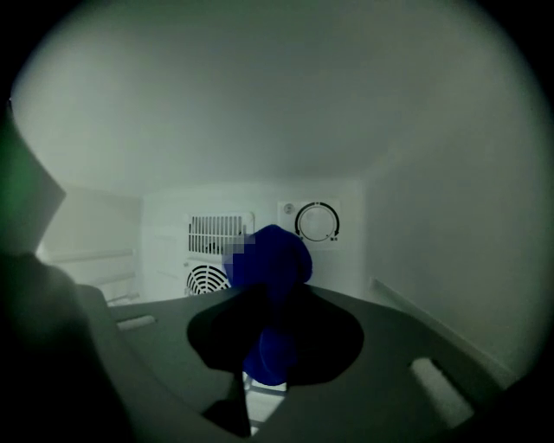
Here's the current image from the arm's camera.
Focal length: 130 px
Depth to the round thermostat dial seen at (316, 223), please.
Roughly 13.0 centimeters
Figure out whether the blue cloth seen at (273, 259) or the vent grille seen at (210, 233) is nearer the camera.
The blue cloth
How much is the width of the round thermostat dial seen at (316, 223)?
Roughly 3.6 centimeters
